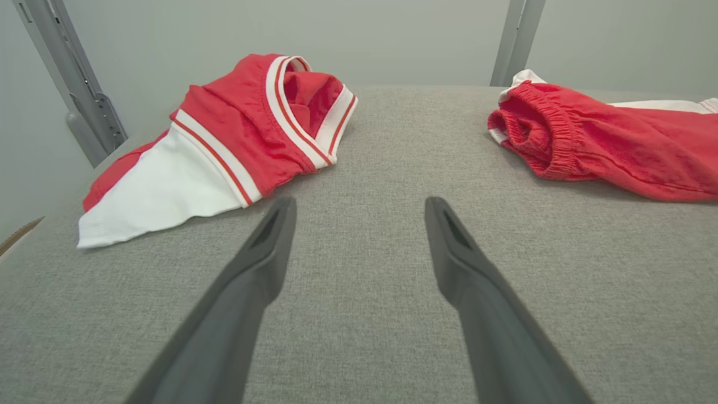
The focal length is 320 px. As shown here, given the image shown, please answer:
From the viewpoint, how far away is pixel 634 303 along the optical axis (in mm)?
202

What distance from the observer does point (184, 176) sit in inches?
10.25

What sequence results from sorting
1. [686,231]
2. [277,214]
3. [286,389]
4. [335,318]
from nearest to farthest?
[277,214], [286,389], [335,318], [686,231]

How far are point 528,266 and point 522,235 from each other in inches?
1.06

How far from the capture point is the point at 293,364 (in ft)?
0.586

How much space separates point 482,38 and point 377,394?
2.502ft

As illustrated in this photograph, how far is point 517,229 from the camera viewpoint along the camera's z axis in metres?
0.242

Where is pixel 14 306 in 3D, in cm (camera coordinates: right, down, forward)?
(-23.0, 7.0, 20.0)

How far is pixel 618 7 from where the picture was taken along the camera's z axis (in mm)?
668

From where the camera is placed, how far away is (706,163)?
25.2 cm

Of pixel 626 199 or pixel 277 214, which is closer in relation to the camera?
pixel 277 214

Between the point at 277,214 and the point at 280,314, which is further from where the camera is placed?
the point at 280,314

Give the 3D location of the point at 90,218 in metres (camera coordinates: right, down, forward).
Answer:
(-0.204, 0.012, 0.234)

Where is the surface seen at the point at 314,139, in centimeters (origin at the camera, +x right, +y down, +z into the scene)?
(-4.2, -6.0, 30.5)

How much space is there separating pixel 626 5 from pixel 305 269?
894 millimetres

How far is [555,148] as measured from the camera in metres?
0.259

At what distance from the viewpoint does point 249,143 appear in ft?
0.832

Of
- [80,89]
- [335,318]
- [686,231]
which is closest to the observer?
[335,318]

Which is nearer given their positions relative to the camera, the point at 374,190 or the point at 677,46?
the point at 374,190

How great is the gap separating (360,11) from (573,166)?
583 millimetres

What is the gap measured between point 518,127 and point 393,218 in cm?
15.6

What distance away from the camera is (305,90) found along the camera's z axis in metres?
0.281

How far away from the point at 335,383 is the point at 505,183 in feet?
0.679
